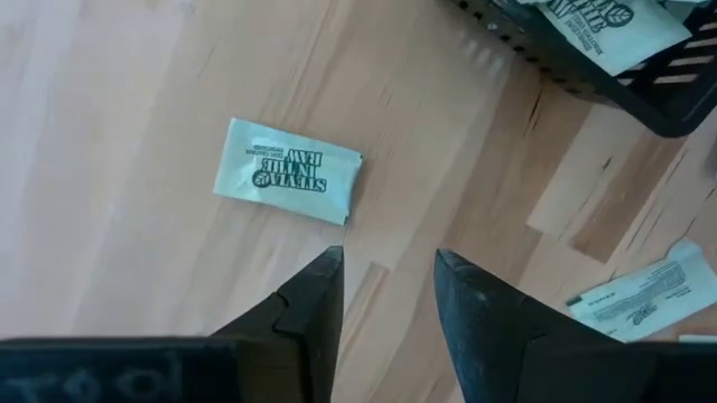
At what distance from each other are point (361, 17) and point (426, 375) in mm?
173

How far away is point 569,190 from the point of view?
165 millimetres

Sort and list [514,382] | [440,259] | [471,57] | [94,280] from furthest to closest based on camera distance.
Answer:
[94,280], [471,57], [440,259], [514,382]

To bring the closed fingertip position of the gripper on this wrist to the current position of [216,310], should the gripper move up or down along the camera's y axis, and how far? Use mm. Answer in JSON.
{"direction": "down", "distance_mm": 34}

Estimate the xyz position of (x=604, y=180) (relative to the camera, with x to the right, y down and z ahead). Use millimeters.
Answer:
(111, -11, 164)

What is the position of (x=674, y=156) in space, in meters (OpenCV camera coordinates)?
(0.140, -0.022, 0.160)

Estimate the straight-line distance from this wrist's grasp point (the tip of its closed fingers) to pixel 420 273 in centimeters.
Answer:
6.9

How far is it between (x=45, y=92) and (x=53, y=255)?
0.08 meters

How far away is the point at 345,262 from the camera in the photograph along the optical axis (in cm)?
17.5

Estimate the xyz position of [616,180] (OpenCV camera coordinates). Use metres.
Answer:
(0.116, -0.011, 0.163)

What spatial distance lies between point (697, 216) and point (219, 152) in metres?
0.22

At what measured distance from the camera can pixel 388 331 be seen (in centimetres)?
18.0

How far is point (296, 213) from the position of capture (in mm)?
171

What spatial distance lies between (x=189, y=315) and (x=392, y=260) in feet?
0.35

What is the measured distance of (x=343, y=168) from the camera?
0.16m

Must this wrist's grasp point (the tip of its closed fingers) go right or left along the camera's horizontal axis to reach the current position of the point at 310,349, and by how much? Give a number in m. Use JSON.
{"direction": "left", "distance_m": 0.019}

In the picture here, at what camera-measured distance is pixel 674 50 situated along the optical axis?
12.1 centimetres

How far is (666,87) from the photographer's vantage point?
0.12 metres

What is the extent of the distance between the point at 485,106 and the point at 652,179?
0.08m

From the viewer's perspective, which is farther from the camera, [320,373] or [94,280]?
[94,280]

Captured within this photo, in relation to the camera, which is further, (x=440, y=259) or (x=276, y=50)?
(x=276, y=50)

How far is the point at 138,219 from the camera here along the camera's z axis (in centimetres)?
17.4

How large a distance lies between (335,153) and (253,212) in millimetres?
48

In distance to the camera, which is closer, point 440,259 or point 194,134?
point 440,259

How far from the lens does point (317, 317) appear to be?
0.07 meters

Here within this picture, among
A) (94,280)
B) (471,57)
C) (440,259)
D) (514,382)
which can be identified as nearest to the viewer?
(514,382)

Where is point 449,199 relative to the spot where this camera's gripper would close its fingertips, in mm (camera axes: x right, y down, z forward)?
(31, -21, 58)
